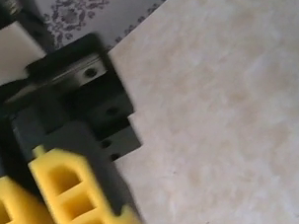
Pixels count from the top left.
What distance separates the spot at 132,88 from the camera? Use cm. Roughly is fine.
Roughly 62 cm from the viewpoint.
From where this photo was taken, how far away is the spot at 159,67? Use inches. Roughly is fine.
The depth is 24 in.
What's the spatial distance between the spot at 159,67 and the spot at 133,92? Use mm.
It comes to 55 mm.
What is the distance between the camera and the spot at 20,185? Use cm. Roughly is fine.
15 cm.
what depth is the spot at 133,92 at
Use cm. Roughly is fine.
The spot at 133,92 sits about 61 cm away.
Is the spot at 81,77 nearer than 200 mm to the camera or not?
Yes
